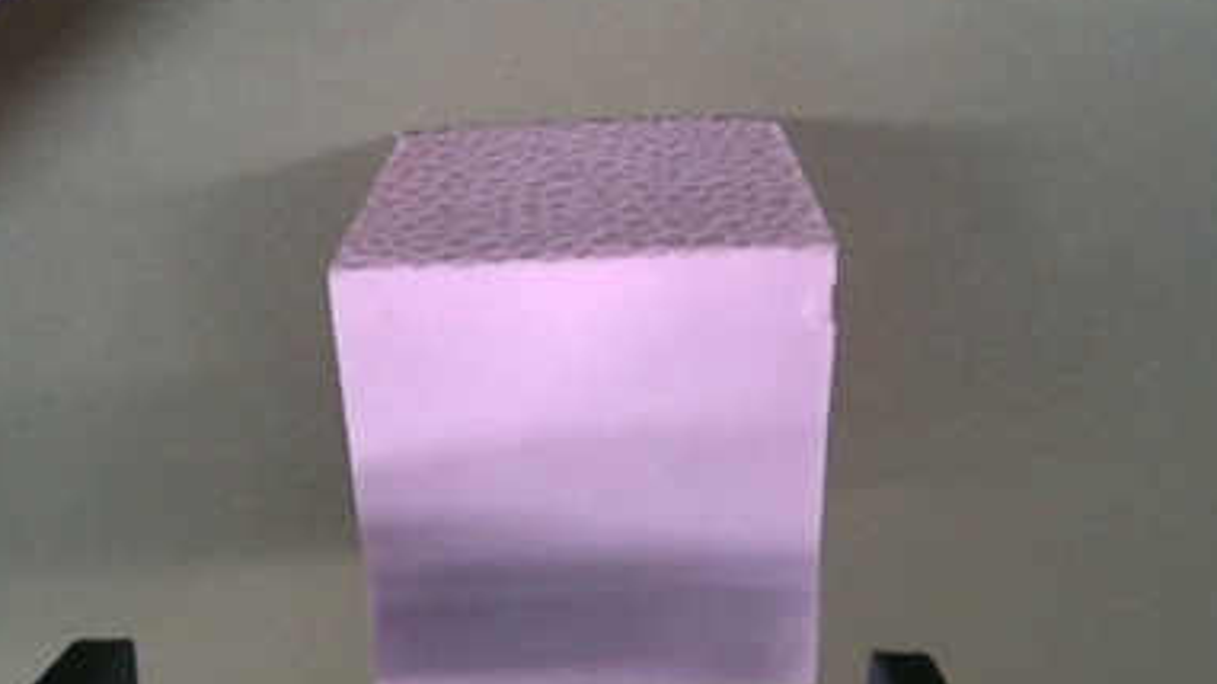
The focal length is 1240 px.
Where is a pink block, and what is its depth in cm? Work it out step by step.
Location: (582, 311)
Opposite edges: (347, 417), (829, 402)
Apparent size = sqrt((829 - 347)^2 + (417 - 402)^2) = 482 px
True size: about 5.9 cm
Distance from the camera = focal length * true size / apparent size = 1240 * 5.9 / 482 = 15.2 cm
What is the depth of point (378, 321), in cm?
14.7
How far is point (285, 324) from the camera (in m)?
0.21
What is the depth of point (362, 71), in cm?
19.7
